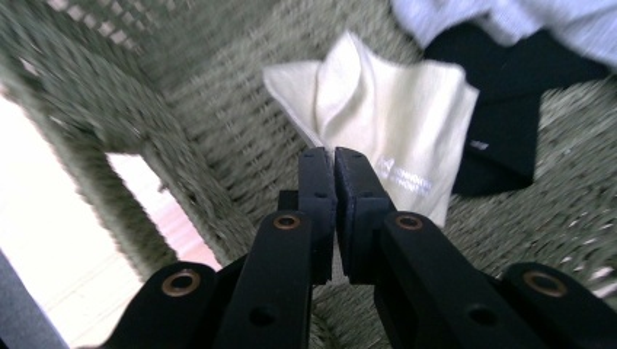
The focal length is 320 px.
| viewer distance to the cream cloth at (379, 124) (centimetres) | 17.4 |
| viewer distance to the black cloth at (502, 124) (centimetres) | 18.0 |
| viewer distance to the surface at (463, 207) (centimetres) | 19.6 |
| viewer distance to the surface at (32, 134) (centimetres) | 23.2 |
